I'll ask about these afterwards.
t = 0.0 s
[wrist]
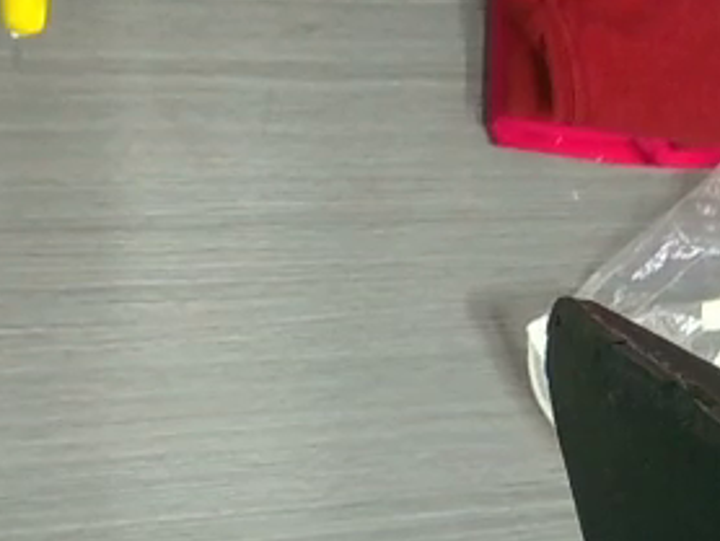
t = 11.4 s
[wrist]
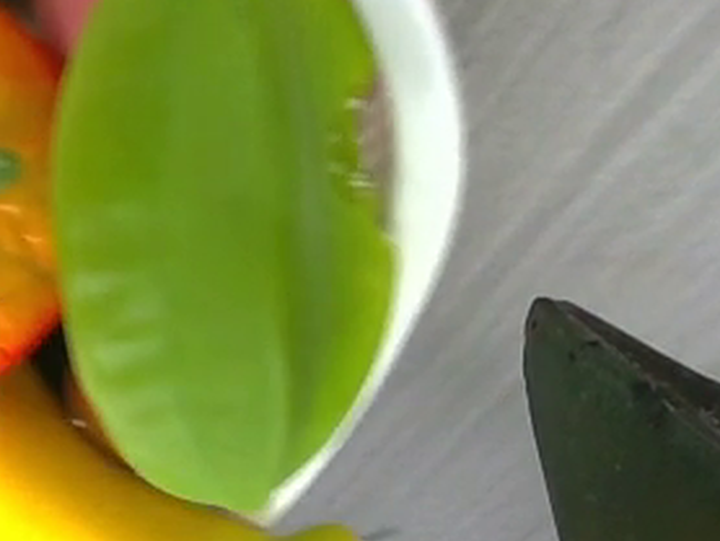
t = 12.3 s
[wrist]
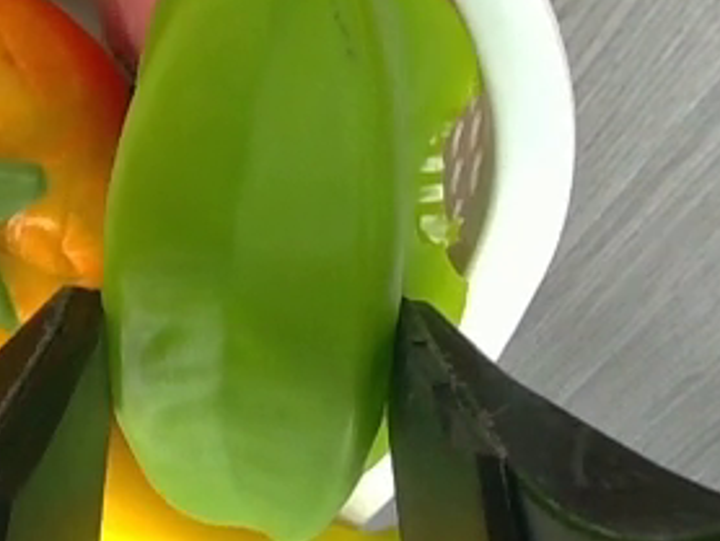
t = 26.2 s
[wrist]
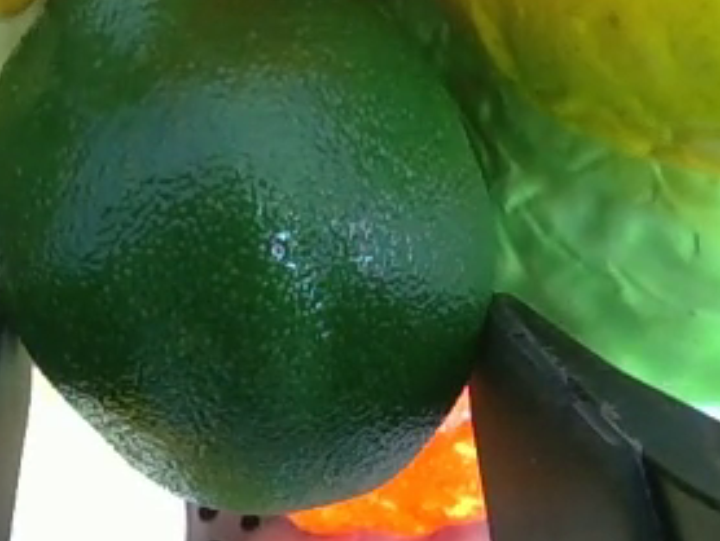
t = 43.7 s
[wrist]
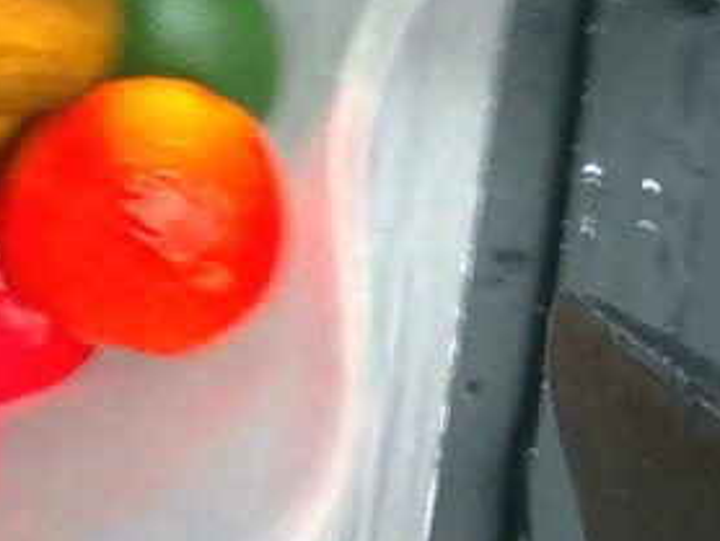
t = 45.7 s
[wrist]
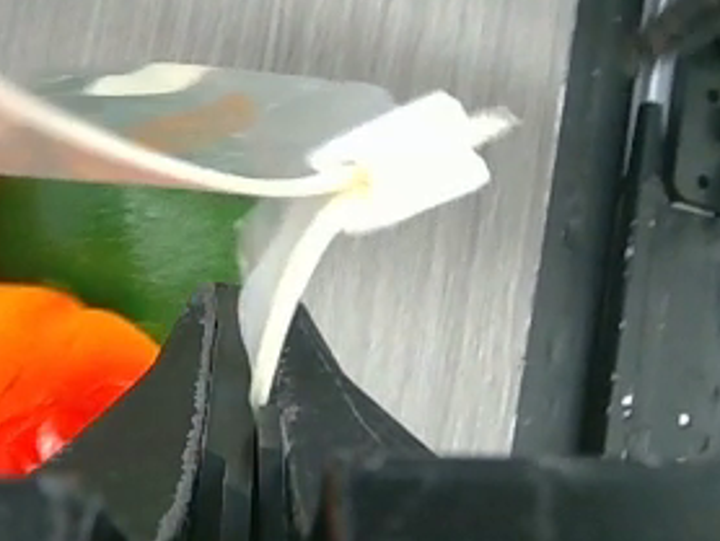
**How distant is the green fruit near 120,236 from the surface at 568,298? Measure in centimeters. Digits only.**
28.2

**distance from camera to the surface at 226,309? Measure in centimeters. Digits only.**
13.2

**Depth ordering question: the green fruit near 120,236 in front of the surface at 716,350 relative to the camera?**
Yes

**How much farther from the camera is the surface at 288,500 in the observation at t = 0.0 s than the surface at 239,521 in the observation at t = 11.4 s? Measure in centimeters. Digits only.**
22.3

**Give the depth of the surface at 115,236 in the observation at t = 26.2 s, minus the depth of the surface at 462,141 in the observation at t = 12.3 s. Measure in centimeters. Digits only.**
-4.8

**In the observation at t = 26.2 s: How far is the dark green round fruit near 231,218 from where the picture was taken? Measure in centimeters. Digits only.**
10.7

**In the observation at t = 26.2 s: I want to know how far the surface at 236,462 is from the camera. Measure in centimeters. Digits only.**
11.8

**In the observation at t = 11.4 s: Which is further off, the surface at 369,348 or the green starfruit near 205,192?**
surface at 369,348

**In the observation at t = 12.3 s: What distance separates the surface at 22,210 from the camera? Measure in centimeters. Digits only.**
15.8

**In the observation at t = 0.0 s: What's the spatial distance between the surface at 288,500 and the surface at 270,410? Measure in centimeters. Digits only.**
4.1

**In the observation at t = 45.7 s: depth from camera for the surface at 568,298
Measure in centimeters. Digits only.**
45.3

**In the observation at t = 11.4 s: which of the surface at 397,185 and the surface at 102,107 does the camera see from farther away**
surface at 397,185

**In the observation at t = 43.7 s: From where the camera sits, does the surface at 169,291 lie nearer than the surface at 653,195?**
Yes

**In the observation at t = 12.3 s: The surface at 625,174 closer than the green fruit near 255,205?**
No

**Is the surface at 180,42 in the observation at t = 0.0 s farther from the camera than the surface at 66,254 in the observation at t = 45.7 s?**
Yes

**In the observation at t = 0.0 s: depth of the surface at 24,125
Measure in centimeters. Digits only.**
39.8

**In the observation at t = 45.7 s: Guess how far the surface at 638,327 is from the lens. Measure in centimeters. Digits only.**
44.9

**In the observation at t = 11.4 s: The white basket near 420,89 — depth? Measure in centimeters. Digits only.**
16.3

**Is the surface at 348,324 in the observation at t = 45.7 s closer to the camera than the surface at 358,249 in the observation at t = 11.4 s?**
No

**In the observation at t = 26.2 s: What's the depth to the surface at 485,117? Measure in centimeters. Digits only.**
15.5

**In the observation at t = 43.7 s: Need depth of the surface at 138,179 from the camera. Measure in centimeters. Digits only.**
24.2

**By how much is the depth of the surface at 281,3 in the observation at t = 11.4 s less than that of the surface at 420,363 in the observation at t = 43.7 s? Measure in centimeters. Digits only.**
30.4

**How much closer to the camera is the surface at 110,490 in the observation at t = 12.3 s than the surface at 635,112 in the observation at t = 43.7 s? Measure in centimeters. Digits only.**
26.9

